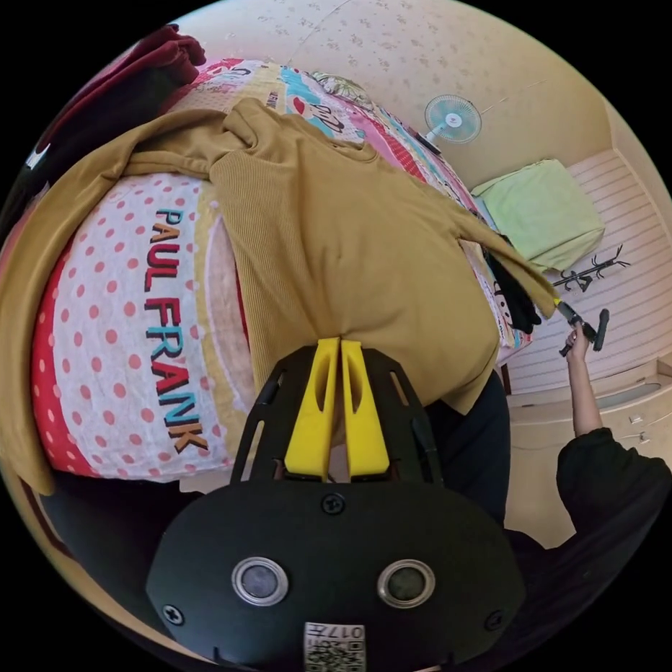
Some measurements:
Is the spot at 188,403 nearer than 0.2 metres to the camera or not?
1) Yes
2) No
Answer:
1
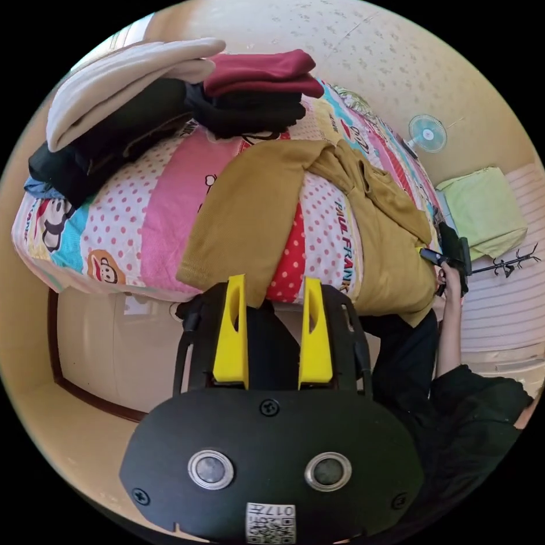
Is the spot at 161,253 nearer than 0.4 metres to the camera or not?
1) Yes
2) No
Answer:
1
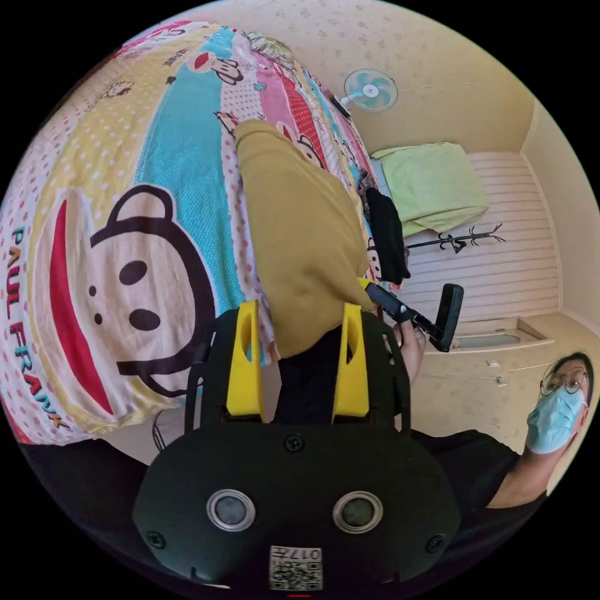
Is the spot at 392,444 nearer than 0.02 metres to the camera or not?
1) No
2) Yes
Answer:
1
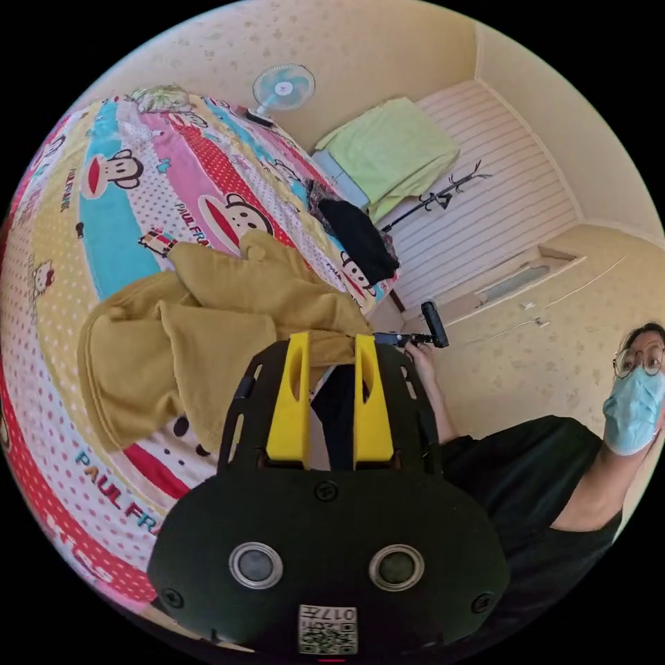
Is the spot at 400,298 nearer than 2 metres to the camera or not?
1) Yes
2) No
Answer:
2
